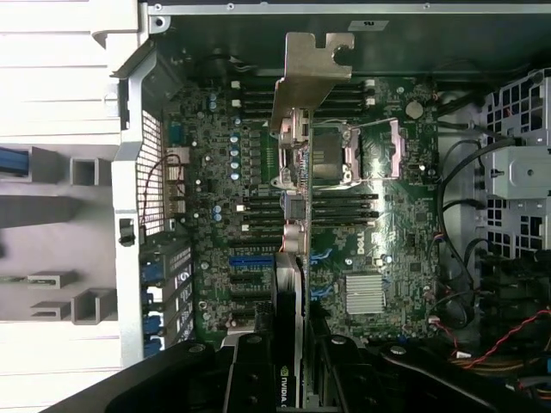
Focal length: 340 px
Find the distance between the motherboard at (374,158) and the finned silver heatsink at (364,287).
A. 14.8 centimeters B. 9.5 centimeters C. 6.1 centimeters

A

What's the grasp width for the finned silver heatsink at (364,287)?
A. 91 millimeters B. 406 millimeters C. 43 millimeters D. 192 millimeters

C

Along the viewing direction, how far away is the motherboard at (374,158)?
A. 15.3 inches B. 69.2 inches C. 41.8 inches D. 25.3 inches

A

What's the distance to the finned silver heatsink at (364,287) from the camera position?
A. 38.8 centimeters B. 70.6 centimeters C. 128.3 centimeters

A

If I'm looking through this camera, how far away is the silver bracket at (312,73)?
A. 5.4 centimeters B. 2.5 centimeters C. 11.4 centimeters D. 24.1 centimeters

C

